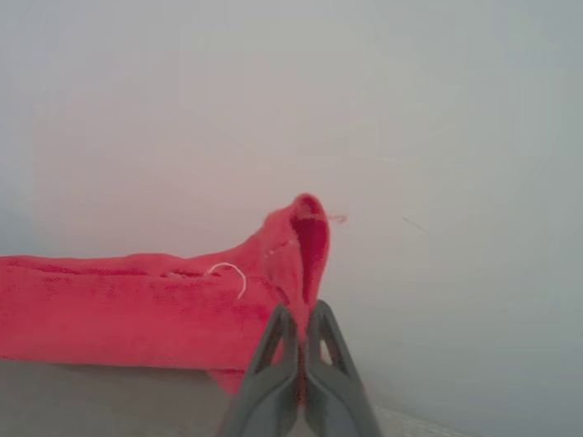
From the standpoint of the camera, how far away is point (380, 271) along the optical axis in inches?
13.04

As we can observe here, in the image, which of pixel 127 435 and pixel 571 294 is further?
pixel 571 294

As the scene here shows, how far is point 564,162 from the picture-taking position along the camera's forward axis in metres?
0.240

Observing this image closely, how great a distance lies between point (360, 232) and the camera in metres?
0.315

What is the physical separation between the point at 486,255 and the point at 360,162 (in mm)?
113

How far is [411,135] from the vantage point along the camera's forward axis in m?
0.261

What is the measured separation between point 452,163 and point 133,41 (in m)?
0.230

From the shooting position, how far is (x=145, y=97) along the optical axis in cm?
31.3

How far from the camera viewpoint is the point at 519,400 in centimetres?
36.2

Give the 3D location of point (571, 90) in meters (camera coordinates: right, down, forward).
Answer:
(0.151, -0.069, 0.219)

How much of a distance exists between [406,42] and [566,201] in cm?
14.0

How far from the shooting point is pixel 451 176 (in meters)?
0.268

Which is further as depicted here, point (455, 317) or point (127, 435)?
point (455, 317)

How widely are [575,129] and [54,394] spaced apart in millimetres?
325

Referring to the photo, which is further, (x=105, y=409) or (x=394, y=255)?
(x=394, y=255)

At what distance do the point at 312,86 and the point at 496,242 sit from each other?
166 mm

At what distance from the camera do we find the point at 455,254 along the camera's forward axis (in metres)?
0.300

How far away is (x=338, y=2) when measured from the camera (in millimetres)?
233

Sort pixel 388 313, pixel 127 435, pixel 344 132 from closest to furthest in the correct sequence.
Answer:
pixel 127 435 → pixel 344 132 → pixel 388 313

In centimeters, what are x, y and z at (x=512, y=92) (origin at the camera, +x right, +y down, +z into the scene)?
(12.3, -7.0, 23.0)

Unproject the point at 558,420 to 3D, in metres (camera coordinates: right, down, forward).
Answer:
(0.248, 0.188, 0.362)

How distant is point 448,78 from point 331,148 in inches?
3.33

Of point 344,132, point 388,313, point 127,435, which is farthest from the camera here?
point 388,313
